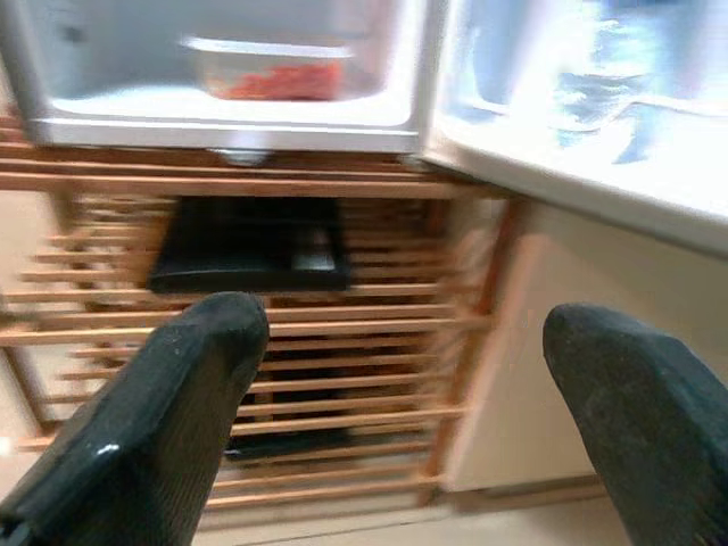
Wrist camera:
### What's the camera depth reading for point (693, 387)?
Around 63 millimeters.

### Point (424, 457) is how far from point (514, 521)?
Around 200 millimeters.

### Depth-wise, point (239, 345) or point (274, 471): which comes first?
Point (239, 345).

